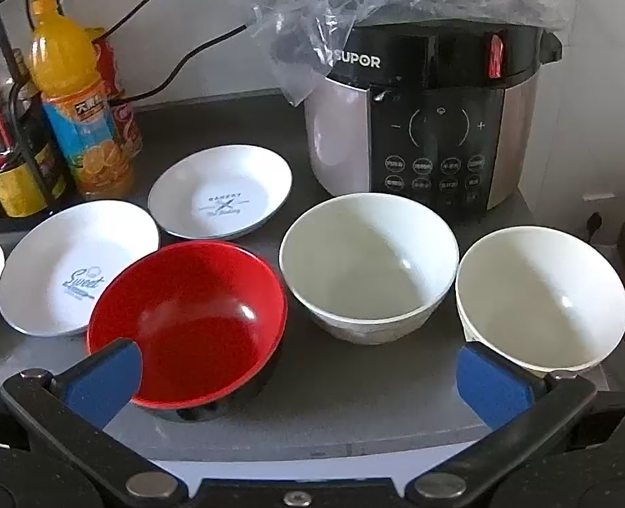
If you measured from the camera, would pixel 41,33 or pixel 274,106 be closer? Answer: pixel 41,33
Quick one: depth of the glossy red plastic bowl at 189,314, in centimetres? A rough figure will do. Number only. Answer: 44
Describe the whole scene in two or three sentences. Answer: A dark grey countertop holds several bowls and shallow white plates, with a black and silver electric cooker and some bottles behind them. The jaws of a gripper with blue pads reach in from the bottom of the view.
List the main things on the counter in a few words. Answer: Bowls, plates, bottles, an electric cooker
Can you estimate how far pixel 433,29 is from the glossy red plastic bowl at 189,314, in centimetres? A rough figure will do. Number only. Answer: 33
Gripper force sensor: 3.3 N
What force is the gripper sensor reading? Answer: 3.3 N
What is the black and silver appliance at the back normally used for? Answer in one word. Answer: Cooking
